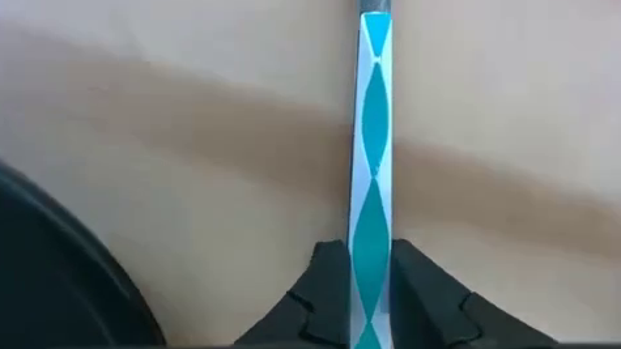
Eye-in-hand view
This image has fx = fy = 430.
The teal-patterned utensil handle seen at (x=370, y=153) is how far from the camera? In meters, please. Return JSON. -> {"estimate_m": 0.096}
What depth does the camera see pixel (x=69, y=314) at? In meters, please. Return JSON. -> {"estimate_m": 0.104}
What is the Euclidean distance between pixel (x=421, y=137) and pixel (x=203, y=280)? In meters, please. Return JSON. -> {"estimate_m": 0.064}
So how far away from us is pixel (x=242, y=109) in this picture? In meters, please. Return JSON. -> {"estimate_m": 0.099}
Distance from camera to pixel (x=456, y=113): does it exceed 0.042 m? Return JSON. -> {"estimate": true}
